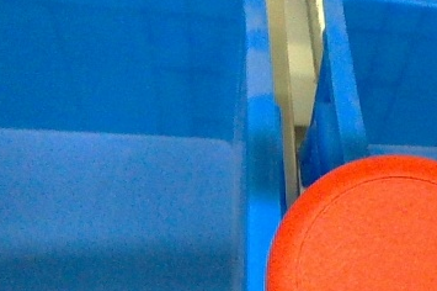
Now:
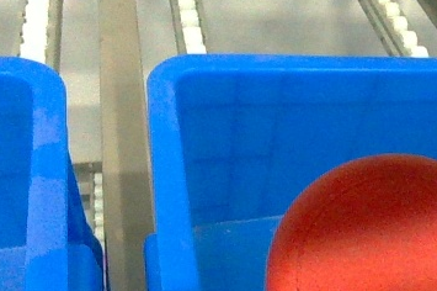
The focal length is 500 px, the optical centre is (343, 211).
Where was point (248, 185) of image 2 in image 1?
[374, 110]
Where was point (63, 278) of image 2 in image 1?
[272, 112]
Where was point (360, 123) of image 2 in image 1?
out of view
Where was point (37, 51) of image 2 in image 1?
hidden
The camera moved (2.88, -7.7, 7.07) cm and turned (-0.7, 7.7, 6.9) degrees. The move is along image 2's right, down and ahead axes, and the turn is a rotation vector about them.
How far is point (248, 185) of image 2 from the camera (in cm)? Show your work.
Same point in image 1: (374, 110)
Lens distortion: small
Without the rotation = (374, 110) rotated by (0.7, -7.7, -6.9) degrees = (294, 104)
Parallax in y = 104 - 185 = -81 px
Pixels from centre = 104 - 211 = -107 px
Depth = (focal length * move down - pixels from centre * move ahead) / parallax = (500 * (-7.7) - (-107) * 7.07) / (-81) = (-3850 - (-756.49)) / (-81) = -3093.51 / (-81) = 38.2 cm
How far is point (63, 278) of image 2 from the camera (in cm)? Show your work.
Same point in image 1: (272, 112)
Lens distortion: small
Without the rotation = (272, 112) rotated by (0.7, -7.7, -6.9) degrees = (189, 116)
Parallax in y = 116 - 278 = -162 px
Pixels from centre = 116 - 211 = -95 px
Depth = (focal length * move down - pixels from centre * move ahead) / parallax = (500 * (-7.7) - (-95) * 7.07) / (-162) = (-3850 - (-671.65)) / (-162) = -3178.35 / (-162) = 19.6 cm
